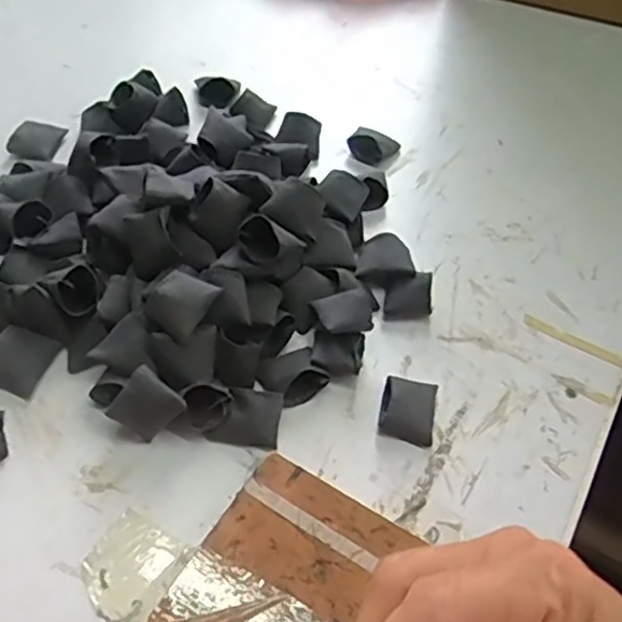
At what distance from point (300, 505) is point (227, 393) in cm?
8.4

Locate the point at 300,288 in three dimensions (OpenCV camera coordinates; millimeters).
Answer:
(-7, -16, 494)

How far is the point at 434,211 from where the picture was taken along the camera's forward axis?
576 millimetres

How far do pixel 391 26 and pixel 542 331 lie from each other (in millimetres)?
402

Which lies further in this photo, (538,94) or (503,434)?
(538,94)

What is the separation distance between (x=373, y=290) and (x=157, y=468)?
20.3cm

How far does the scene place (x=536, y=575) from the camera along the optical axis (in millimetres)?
196

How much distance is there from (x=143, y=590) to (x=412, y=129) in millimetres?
460

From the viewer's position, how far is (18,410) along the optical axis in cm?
44.9

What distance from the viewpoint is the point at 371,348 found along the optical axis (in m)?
0.491

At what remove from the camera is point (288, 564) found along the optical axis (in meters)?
0.383

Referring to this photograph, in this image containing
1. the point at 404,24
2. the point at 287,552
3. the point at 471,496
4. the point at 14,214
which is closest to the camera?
the point at 287,552

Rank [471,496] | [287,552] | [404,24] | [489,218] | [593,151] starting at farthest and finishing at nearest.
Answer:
[404,24] > [593,151] > [489,218] > [471,496] > [287,552]

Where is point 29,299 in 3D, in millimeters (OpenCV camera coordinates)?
(-186, -8, 461)

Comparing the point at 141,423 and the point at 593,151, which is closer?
the point at 141,423

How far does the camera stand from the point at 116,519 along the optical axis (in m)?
0.407

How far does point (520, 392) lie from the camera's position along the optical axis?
1.556 feet

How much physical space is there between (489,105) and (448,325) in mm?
272

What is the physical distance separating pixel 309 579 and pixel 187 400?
0.130 meters

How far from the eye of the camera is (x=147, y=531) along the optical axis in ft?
1.324

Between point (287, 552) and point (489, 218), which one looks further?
point (489, 218)

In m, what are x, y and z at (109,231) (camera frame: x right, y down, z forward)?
(-0.140, -0.055, 0.482)

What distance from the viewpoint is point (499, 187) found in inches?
23.91
